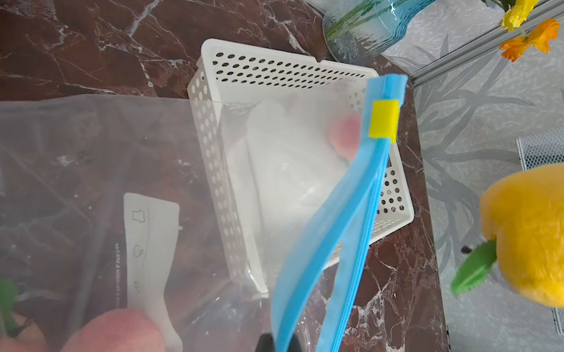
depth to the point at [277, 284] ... 9.4 centimetres.
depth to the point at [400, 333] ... 52.9 centimetres.
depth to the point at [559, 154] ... 54.8 centimetres.
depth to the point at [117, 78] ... 30.9 centimetres.
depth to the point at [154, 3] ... 35.6 centimetres.
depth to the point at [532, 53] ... 67.0 centimetres.
